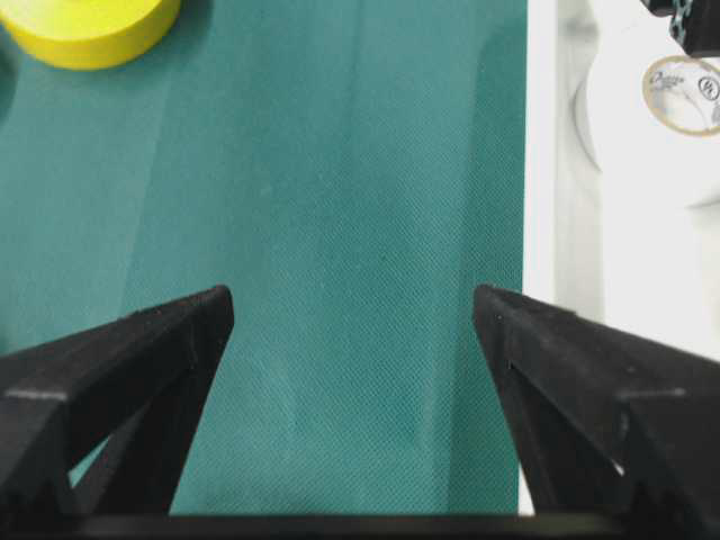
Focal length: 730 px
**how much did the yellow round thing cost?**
can't tell from the photo

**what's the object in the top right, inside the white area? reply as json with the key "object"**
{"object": "roll of white tape"}

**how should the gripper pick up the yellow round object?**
grip it gently by its opposite sides

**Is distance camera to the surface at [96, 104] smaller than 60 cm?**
Yes.

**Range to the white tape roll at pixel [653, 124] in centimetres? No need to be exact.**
27 cm.

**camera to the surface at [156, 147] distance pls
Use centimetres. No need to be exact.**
28 cm.

